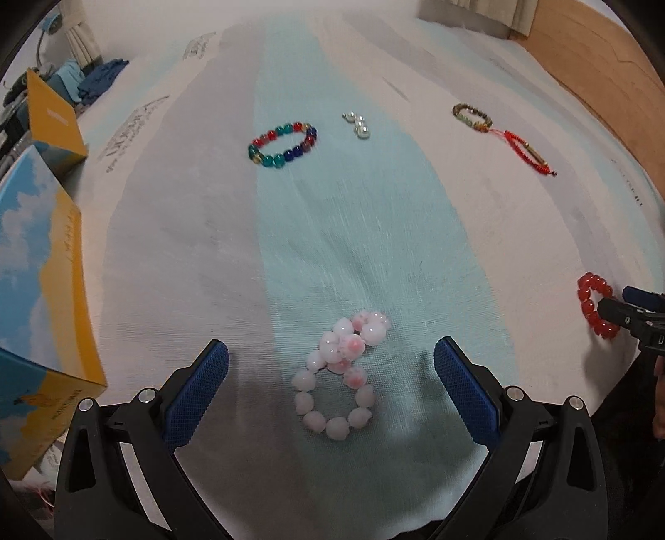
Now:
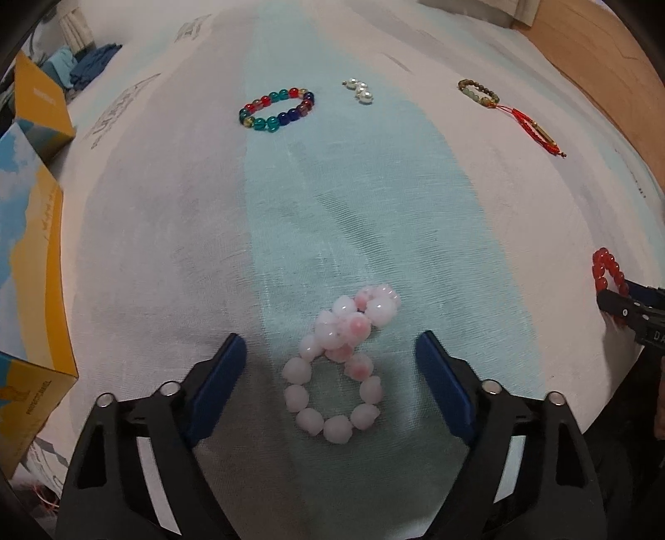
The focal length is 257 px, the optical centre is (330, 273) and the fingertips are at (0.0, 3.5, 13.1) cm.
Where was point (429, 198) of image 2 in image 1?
[419, 231]
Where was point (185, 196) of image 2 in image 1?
[202, 226]
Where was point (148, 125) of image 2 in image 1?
[161, 151]
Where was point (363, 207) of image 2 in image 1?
[361, 240]
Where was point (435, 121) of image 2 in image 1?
[428, 153]
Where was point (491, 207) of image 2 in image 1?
[478, 236]
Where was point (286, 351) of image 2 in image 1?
[295, 364]
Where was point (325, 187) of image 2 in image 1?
[327, 223]
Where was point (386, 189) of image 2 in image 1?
[381, 224]
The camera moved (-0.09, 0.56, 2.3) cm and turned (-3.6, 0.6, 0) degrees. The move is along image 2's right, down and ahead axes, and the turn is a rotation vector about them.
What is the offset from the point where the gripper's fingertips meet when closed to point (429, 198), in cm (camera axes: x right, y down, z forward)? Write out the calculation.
Same point in image 1: (419, 231)
Lens distortion: too large to triangulate
Estimated depth ≈ 14.0 cm
Right of the camera ≈ 5.9 cm
Down from the camera ≈ -4.5 cm
Offset = (right, down, depth) − fingertips = (5.9, -4.5, 14.0) − (0.0, 3.5, 13.1) = (5.9, -8.0, 0.9) cm
Is that point where the fingertips would close? no
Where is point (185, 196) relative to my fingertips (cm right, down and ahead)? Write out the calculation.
Same point in image 1: (202, 226)
Lens distortion: too large to triangulate
Estimated depth ≈ 13.7 cm
Right of the camera ≈ -9.1 cm
Down from the camera ≈ -4.8 cm
Offset = (right, down, depth) − fingertips = (-9.1, -4.8, 13.7) − (0.0, 3.5, 13.1) = (-9.1, -8.3, 0.6) cm
Is that point where the fingertips would close? no
